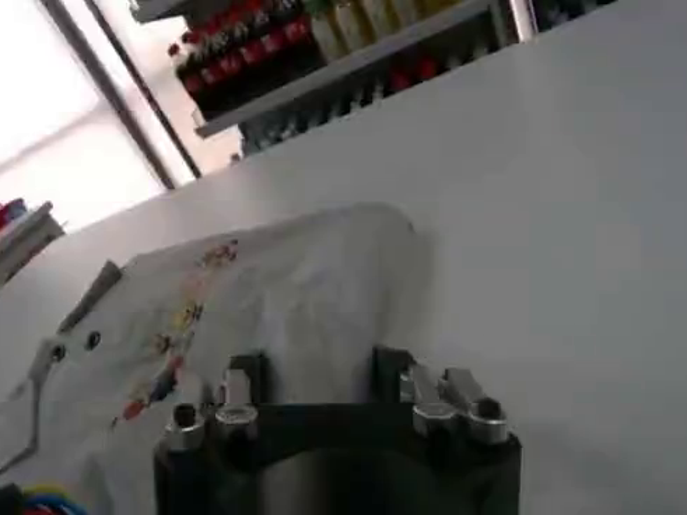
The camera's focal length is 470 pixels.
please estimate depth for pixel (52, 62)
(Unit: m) 2.019m.
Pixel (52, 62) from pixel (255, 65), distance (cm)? 134.0cm.
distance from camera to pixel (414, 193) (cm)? 35.2cm.
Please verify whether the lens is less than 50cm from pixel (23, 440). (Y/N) Y.
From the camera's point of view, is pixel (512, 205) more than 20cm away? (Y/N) Y.
